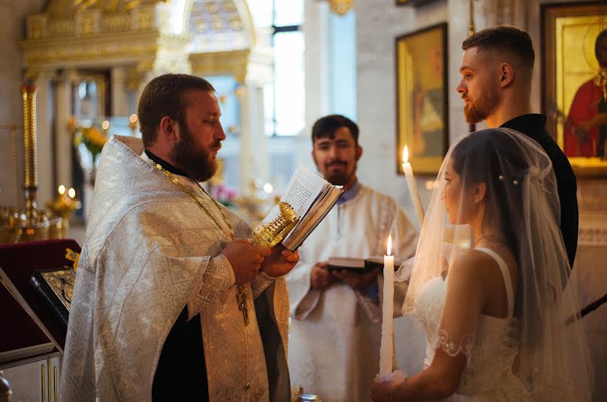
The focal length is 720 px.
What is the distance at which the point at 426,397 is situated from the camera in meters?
2.05

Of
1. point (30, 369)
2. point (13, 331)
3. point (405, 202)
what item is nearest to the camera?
point (13, 331)

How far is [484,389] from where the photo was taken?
2.05 m

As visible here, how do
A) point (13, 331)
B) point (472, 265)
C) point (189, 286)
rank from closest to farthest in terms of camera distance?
point (472, 265) → point (189, 286) → point (13, 331)

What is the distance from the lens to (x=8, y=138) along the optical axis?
11.6 m

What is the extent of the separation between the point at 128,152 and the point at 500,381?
4.91ft

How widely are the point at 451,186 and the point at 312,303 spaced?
205cm

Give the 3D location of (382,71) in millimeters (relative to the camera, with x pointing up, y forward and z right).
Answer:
(1132, 6277, 693)

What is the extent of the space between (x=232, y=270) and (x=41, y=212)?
307cm

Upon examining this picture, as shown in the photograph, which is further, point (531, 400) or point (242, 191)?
point (242, 191)

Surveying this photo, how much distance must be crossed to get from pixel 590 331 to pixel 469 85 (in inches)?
105

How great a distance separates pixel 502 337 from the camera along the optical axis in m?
2.01

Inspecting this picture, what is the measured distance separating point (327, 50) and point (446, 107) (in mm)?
6093

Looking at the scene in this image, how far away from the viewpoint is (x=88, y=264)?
8.00ft

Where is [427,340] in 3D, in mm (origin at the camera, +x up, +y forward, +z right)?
(-412, 2119, 367)

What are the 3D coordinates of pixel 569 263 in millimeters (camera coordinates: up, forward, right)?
(-199, 2266, 844)

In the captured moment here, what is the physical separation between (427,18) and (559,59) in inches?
58.7

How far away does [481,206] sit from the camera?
204cm

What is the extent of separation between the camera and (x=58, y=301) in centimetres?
280

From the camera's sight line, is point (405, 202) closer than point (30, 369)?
No

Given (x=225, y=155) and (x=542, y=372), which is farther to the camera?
(x=225, y=155)

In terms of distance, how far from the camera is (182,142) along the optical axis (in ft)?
8.75

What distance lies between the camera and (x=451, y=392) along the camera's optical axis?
203cm
